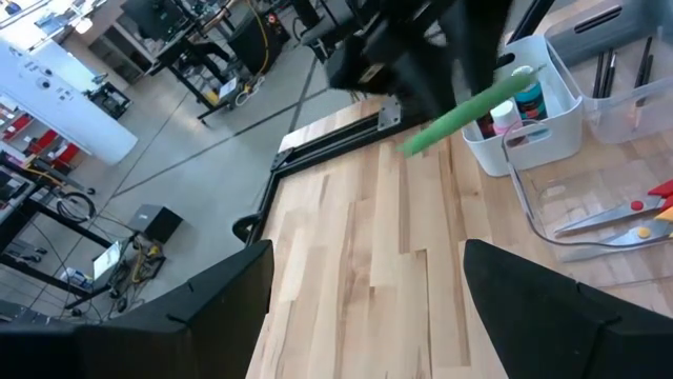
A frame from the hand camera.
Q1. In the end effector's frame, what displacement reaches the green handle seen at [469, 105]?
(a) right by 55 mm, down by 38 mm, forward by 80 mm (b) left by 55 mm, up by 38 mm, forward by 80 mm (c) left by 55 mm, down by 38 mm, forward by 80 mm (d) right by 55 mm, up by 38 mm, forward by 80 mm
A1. (d)

